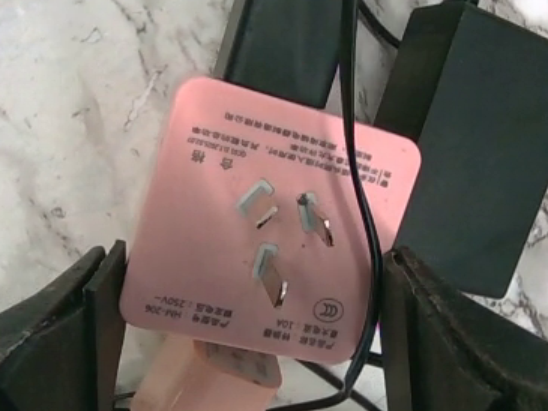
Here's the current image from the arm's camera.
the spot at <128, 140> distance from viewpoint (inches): 7.2
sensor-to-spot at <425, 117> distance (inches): 5.7
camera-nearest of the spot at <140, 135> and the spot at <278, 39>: spot at <278, 39>
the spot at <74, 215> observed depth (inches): 7.3
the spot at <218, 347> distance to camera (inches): 6.0
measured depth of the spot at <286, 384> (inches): 8.6
